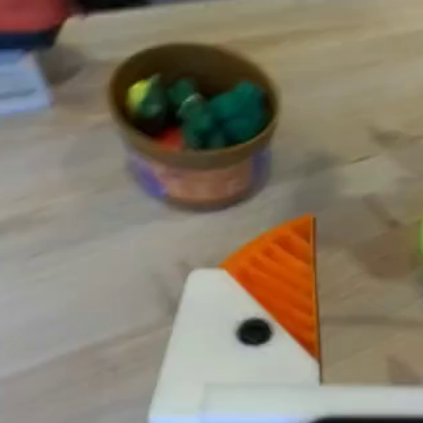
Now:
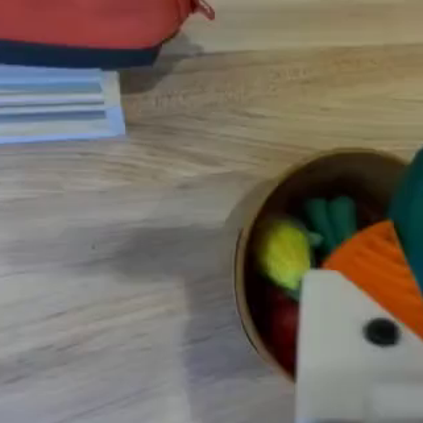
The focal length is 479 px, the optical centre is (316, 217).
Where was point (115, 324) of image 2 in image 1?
[53, 207]
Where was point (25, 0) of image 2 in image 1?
out of view
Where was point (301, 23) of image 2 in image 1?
[165, 36]
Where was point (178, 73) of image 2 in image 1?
[81, 76]
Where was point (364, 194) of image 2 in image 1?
[203, 84]
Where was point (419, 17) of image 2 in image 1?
[249, 22]
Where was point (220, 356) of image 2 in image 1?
[133, 217]
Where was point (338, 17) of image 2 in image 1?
[190, 30]
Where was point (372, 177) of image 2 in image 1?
[199, 65]
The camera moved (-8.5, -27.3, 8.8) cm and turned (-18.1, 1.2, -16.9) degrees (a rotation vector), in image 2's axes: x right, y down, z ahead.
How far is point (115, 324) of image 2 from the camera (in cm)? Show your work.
In image 1: (53, 207)
Lens distortion: small
Without the rotation = (53, 207) rotated by (18.1, -1.2, 16.9) degrees = (55, -38)
Shift in y = -38 − 324 = -362 px
Pixels from centre = -38 − 217 = -255 px
Depth = (focal length × move down − pixels from centre × move ahead) ÷ shift = (479 × (-27.3) − (-255) × 8.8) ÷ (-362) = (-13076.7 − (-2244)) ÷ (-362) = -10832.7 ÷ (-362) = 29.9 cm
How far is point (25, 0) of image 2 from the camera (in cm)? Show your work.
In image 1: out of view, so can't triangulate
Estimated depth ≈ 22.4 cm
